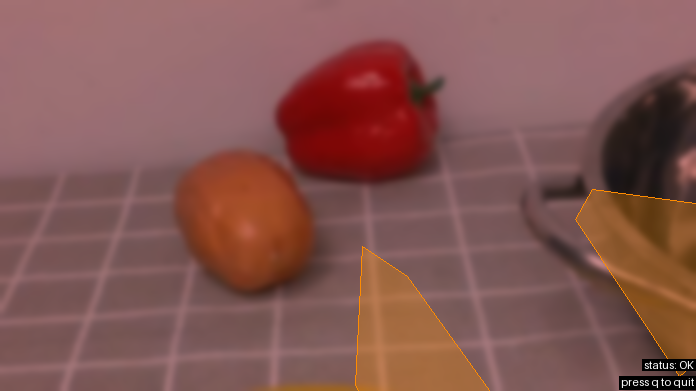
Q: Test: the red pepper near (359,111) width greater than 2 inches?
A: yes
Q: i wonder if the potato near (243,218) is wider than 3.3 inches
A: no
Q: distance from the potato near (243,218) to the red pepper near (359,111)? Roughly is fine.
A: 5 inches
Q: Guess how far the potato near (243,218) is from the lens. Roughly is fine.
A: 16 inches
